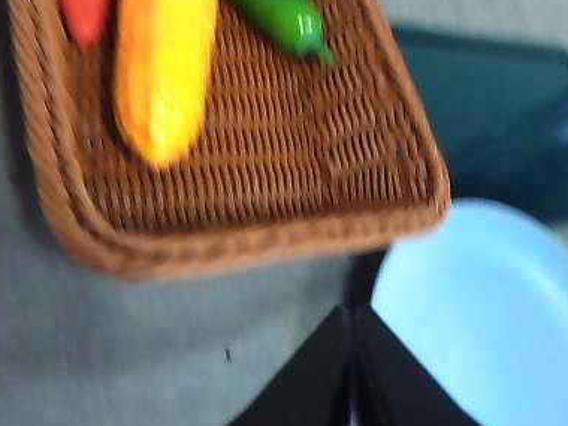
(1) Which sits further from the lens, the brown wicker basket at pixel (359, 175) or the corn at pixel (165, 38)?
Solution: The brown wicker basket is the farther one.
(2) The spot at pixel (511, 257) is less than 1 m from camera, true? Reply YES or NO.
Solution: YES
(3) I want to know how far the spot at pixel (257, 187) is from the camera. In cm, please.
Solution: Roughly 35.8 cm from the viewpoint.
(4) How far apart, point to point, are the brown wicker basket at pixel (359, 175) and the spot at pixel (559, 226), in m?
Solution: Just about 0.191 m.
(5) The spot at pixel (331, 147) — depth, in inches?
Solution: 15.1 in, roughly.
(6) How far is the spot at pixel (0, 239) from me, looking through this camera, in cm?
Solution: Estimated at 30.2 cm.
